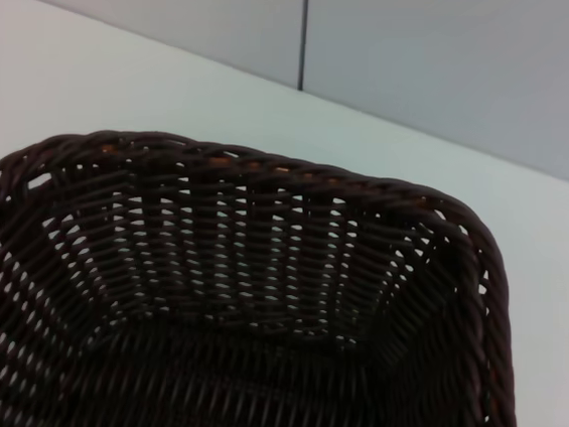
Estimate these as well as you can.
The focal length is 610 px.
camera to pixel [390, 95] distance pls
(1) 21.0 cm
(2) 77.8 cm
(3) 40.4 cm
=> 3
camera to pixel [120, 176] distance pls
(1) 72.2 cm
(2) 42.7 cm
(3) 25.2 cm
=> 3
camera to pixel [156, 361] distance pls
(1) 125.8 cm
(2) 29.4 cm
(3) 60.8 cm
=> 2
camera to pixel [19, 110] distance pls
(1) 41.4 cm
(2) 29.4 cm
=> 1
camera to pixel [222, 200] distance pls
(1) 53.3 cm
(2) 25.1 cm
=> 2
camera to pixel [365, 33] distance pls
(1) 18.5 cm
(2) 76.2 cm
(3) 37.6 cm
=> 3
